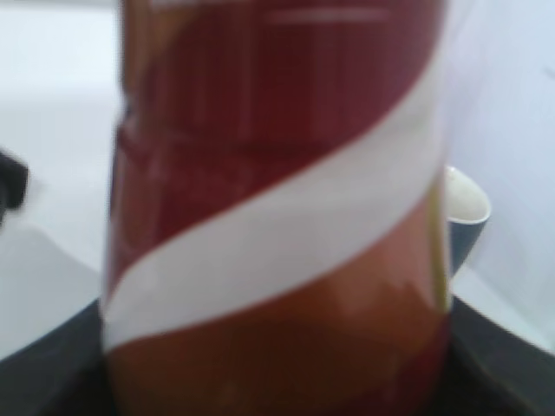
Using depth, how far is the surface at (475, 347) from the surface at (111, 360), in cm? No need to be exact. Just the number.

6

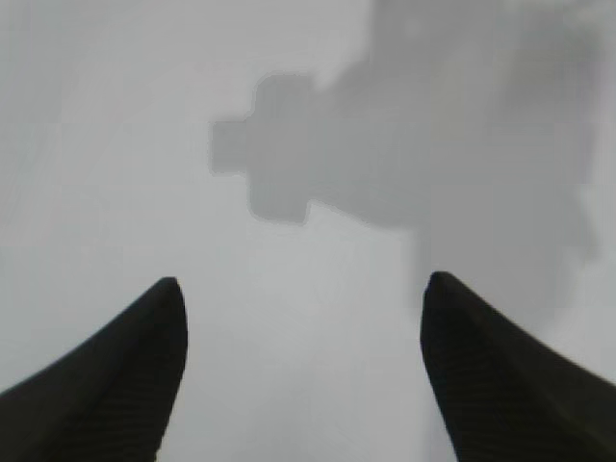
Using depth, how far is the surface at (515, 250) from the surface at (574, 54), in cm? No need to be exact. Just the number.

10

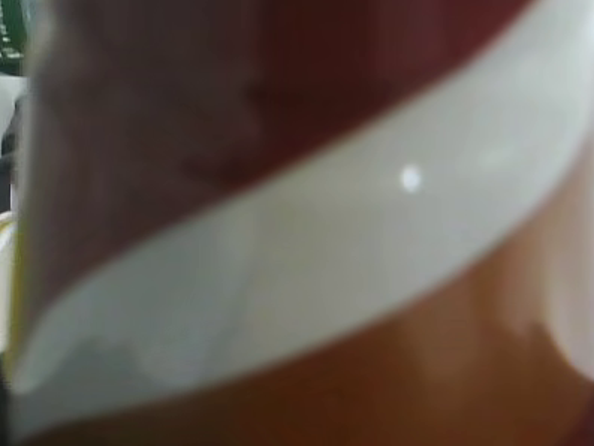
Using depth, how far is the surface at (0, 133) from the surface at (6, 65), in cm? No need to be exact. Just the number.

17

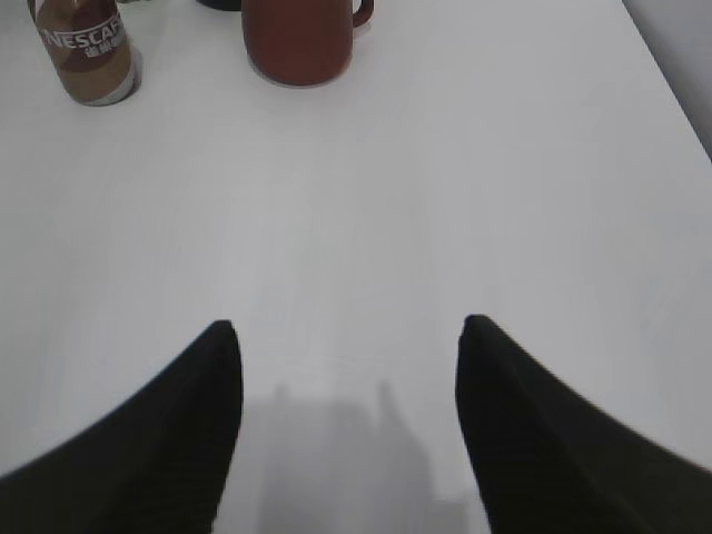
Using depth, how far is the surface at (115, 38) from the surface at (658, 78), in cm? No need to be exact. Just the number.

38

